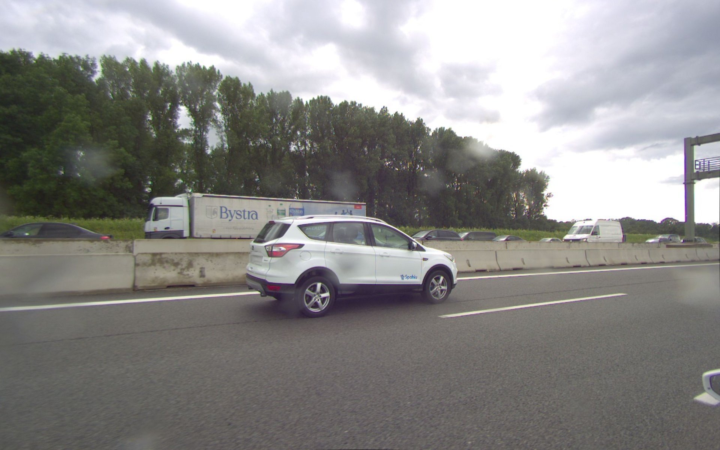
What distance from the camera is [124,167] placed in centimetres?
6255

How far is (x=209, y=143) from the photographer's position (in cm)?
7498

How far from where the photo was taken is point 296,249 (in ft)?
19.8

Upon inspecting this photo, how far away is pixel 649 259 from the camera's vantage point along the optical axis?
2022 centimetres

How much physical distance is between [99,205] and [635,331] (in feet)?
224

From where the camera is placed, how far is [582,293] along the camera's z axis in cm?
901

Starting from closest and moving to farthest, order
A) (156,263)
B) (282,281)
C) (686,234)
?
(156,263) → (282,281) → (686,234)

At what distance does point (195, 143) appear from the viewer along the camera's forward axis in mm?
73811

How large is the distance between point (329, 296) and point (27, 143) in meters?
70.0

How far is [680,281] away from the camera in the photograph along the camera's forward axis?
38.6 feet

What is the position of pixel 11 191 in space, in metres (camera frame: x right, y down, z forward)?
(-48.00, -4.79, 50.47)

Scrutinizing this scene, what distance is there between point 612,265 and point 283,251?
1696 cm

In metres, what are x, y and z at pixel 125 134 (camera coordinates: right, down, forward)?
(-39.57, -14.98, 61.64)

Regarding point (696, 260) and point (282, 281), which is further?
point (696, 260)

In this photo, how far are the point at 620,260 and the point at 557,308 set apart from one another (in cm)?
1474

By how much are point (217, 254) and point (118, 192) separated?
73.5 metres

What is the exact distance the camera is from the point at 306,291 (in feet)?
20.0

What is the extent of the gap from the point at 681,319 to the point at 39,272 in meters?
12.3

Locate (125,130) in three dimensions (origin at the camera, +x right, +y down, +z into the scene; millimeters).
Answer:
(-39002, -15414, 60783)

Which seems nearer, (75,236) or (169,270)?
(169,270)

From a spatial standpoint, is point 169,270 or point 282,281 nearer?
point 169,270

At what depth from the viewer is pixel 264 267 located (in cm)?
575

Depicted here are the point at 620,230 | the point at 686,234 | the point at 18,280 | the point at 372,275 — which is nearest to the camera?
the point at 372,275
